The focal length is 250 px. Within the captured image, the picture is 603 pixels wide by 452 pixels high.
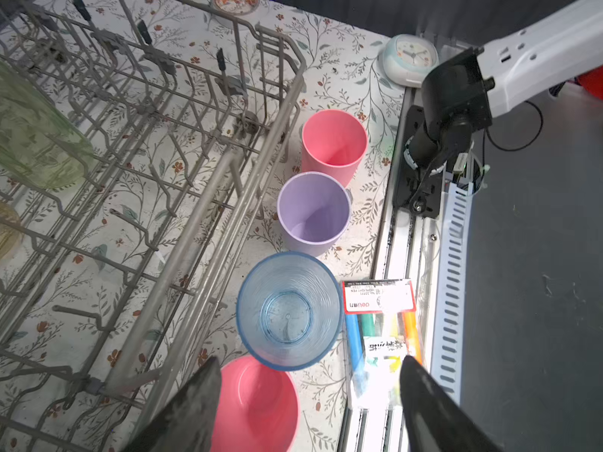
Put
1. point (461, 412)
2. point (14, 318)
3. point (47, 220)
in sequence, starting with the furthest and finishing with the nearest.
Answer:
point (47, 220) → point (14, 318) → point (461, 412)

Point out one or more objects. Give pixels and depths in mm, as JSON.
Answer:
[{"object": "dish rack", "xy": [198, 219], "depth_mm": 147}]

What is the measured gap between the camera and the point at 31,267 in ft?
1.07

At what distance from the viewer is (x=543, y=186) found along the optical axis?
418 mm

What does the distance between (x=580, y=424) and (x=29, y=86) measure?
71.3 cm

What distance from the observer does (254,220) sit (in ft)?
1.21

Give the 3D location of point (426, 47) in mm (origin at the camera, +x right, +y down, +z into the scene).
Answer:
(238, -317, 475)

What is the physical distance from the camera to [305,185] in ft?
0.96

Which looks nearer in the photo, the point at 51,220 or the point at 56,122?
the point at 56,122

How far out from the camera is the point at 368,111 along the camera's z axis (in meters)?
0.45

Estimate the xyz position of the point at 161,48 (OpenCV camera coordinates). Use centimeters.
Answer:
(-25.3, -30.2, 47.0)

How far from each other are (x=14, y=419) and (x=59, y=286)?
12.7cm

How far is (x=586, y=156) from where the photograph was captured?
0.45m

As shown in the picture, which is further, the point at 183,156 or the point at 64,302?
the point at 183,156

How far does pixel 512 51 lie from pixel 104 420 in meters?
0.57

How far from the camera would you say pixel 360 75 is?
478mm

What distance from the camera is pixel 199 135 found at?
411 millimetres

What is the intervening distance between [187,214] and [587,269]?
603 millimetres
